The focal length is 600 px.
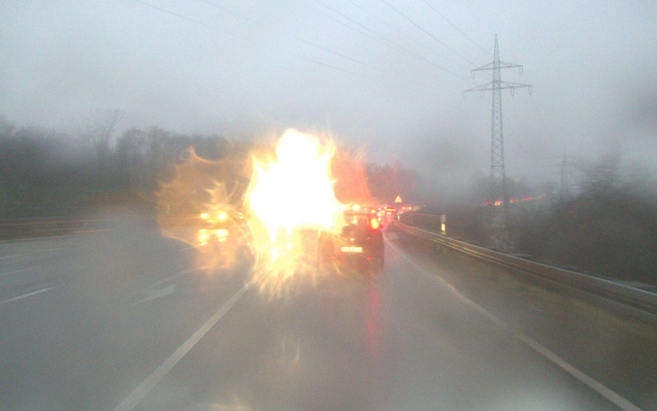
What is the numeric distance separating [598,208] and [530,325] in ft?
31.0

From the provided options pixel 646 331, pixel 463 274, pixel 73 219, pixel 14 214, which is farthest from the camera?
pixel 73 219

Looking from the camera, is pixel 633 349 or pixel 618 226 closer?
pixel 633 349

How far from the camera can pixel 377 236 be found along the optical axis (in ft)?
45.0

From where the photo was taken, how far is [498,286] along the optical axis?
10.7 meters

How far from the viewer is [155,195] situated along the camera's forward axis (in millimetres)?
37489

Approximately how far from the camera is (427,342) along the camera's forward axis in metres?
6.89

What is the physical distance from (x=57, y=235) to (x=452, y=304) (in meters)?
18.5

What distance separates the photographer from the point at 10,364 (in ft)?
18.7

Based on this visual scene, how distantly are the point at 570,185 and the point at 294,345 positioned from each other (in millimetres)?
15232

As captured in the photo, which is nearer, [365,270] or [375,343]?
[375,343]

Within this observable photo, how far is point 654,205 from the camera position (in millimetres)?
13519

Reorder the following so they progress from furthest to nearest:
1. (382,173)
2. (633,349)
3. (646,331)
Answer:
(382,173)
(646,331)
(633,349)

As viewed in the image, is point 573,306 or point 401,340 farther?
point 573,306

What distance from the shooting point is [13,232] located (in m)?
25.2

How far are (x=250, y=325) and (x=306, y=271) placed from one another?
236 inches

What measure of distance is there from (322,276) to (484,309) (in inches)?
201

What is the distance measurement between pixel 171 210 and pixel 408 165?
28341 mm

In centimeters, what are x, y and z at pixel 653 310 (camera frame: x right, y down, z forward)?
(317, 98, 580)

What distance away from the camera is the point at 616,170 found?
17.4 meters

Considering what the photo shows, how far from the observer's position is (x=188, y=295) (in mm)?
10097

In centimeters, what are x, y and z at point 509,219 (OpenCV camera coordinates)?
(711, 53, 2345)

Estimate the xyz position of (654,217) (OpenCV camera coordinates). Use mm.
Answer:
(7408, 251, 13523)
